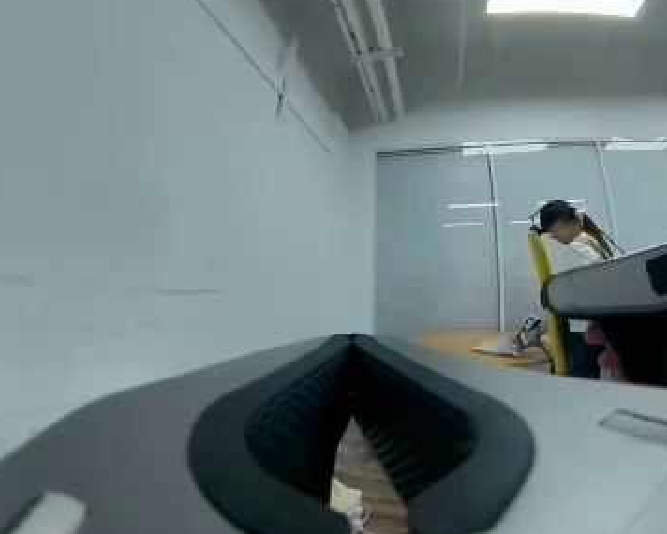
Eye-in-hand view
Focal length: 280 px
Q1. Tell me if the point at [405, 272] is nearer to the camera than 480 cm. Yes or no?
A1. Yes

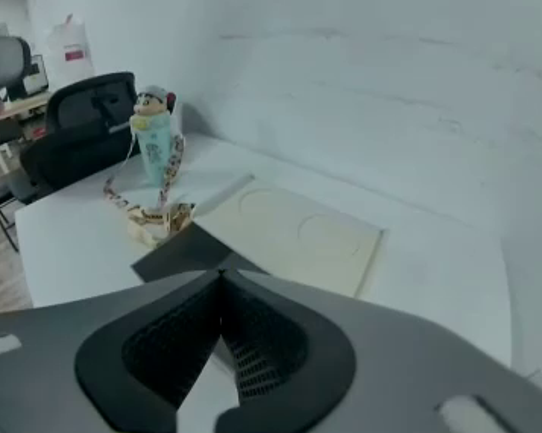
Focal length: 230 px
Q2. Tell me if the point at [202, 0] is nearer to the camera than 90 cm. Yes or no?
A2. Yes

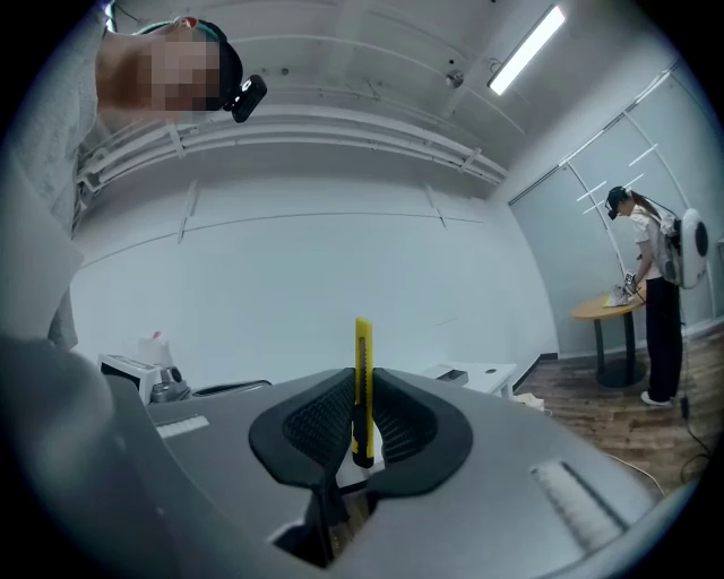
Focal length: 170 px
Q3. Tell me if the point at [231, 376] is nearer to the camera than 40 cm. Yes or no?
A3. No

